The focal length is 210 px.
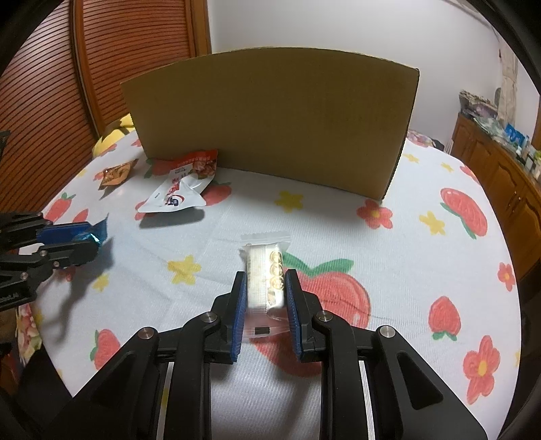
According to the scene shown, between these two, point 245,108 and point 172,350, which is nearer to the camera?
point 172,350

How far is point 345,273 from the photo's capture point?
128mm

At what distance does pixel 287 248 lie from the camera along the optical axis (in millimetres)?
145

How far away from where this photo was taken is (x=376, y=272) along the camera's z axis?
126 mm

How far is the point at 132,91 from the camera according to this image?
0.558ft

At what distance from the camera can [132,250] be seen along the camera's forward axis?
151 mm

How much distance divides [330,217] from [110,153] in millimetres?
400

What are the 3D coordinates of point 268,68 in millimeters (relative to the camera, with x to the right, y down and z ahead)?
(3, -112, 120)

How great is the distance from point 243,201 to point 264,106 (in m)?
0.083

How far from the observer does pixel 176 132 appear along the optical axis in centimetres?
20.1

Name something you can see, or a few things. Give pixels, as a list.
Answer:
- clear-wrapped white biscuit bar [265, 281]

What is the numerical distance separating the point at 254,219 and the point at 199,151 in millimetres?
105

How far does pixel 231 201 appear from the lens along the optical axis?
18.2 cm

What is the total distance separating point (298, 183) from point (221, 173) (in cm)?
8.1

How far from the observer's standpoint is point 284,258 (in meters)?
0.140

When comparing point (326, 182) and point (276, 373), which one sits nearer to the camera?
point (276, 373)

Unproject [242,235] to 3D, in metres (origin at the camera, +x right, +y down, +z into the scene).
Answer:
(-0.016, 0.008, 0.154)

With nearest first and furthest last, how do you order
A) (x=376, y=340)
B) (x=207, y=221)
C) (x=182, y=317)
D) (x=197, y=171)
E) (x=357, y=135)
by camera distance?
(x=376, y=340) → (x=182, y=317) → (x=357, y=135) → (x=207, y=221) → (x=197, y=171)
